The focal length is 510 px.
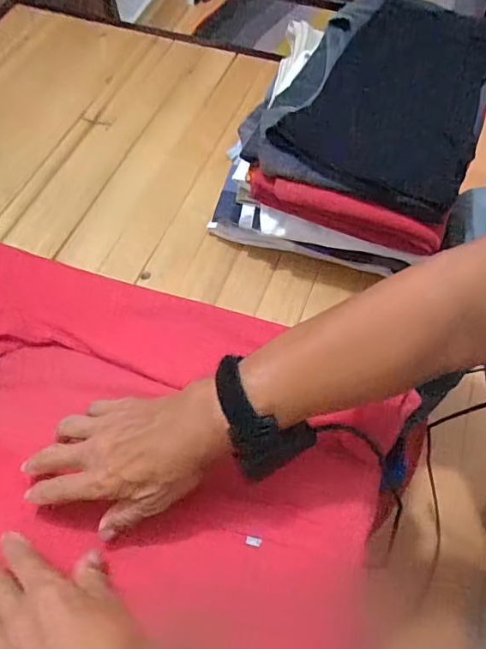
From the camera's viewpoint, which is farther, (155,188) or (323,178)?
(155,188)

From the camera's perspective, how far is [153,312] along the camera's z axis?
1.914 ft

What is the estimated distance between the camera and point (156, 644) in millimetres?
330

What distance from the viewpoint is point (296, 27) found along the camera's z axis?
81.0 cm

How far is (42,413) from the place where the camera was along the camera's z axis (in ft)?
1.799

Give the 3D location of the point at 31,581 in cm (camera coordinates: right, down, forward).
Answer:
(-15.1, 18.5, 37.7)

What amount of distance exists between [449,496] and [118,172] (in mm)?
764

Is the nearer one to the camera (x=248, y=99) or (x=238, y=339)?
(x=238, y=339)

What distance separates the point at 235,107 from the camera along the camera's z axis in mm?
881

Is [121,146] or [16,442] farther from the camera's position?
[121,146]

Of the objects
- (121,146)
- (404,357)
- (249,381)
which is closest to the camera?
(404,357)

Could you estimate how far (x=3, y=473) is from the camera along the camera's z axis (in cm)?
51.7

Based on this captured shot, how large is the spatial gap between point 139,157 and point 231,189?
0.923 ft

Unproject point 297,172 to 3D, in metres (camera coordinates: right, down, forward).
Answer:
(0.056, -0.156, 0.524)

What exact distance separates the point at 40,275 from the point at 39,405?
16.3 cm

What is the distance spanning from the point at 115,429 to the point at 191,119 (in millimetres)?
618

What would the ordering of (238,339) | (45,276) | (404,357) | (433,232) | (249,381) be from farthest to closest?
1. (45,276)
2. (238,339)
3. (433,232)
4. (249,381)
5. (404,357)

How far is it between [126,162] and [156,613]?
0.654 meters

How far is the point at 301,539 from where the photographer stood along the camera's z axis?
45.8 cm

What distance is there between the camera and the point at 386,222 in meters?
0.515

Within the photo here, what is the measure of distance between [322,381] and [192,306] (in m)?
0.264

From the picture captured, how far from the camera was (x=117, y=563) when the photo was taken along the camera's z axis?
45.2 centimetres

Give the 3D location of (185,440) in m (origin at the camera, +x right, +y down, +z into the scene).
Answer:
(-0.042, 0.087, 0.388)
